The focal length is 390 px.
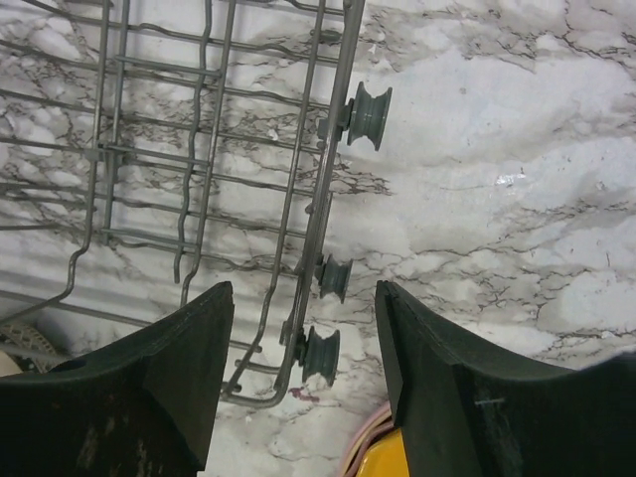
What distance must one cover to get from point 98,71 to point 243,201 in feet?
0.43

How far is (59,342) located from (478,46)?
38.1 centimetres

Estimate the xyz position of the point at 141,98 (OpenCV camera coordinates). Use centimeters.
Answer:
(-12.5, -9.9, 26.9)

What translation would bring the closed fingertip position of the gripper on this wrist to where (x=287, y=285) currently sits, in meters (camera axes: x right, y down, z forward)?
(-0.019, 0.013, 0.140)

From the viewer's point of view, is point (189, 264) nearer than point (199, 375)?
No

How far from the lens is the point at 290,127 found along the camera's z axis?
0.27m

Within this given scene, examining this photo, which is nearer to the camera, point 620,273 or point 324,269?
point 324,269

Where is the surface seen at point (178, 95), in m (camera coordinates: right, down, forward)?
(-0.099, -0.100, 0.267)

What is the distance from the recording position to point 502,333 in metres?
0.29

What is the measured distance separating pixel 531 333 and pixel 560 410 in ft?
0.92

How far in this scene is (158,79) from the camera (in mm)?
265

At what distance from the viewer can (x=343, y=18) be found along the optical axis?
0.25 meters

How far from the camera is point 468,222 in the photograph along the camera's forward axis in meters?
0.27

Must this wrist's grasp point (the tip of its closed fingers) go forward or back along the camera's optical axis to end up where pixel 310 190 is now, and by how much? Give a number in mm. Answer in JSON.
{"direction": "forward", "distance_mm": 126}

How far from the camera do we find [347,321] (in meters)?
0.29

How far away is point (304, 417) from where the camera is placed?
31.0cm

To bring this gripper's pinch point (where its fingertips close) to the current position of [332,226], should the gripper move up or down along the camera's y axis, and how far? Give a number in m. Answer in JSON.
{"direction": "up", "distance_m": 0.030}

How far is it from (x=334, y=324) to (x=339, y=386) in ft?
0.17

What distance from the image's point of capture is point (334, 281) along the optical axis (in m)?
0.24

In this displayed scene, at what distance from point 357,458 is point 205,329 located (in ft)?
0.69

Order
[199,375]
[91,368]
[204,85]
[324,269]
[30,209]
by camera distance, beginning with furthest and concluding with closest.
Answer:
[30,209]
[204,85]
[324,269]
[199,375]
[91,368]

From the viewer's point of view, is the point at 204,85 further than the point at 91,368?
Yes

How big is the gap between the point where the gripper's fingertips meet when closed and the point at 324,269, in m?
0.09

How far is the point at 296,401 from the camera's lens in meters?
0.31

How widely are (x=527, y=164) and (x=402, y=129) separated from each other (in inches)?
3.46

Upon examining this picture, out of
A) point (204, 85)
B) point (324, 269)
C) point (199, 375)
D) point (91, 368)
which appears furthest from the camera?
point (204, 85)

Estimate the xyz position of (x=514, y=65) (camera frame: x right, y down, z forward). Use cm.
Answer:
(12.6, -11.5, 25.2)
